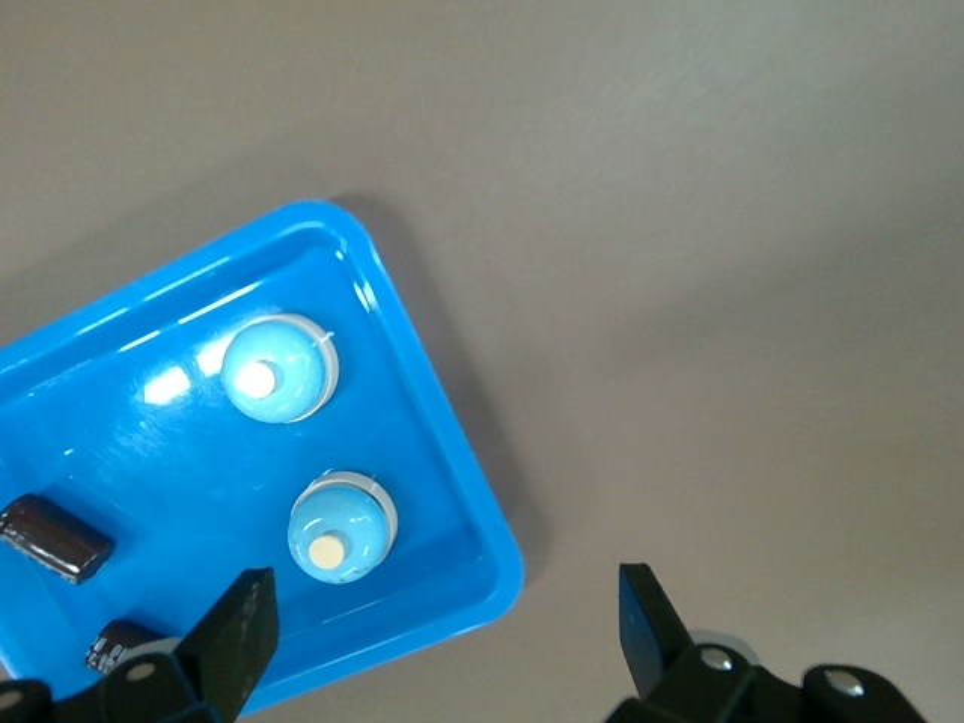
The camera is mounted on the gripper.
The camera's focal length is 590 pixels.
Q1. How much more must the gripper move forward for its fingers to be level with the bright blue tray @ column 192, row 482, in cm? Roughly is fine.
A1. 20

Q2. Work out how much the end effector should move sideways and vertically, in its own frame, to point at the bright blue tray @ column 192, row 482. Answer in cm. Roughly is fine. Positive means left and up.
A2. (17, -4)

